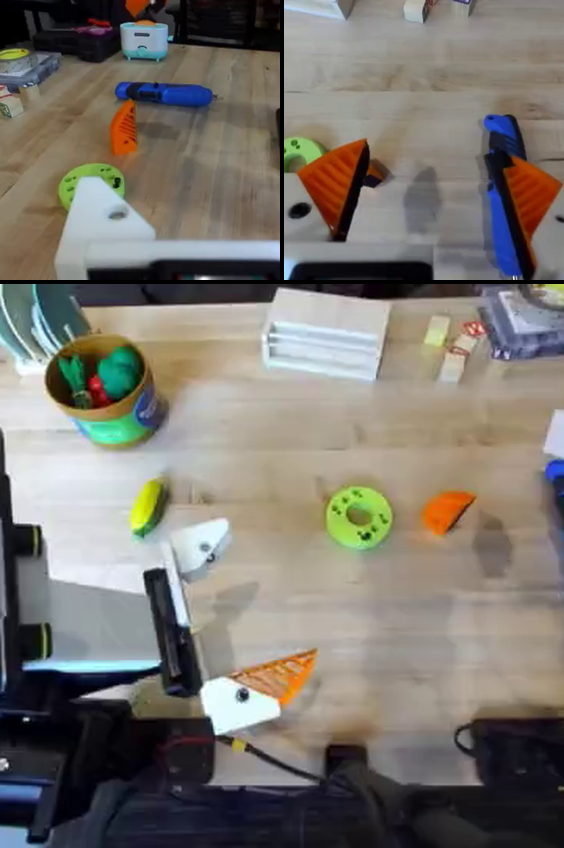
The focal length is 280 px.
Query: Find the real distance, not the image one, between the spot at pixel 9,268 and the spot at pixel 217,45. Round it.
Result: 66 inches
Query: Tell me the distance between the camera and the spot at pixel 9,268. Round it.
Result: 12 inches
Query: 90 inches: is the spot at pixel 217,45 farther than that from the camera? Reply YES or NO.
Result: NO
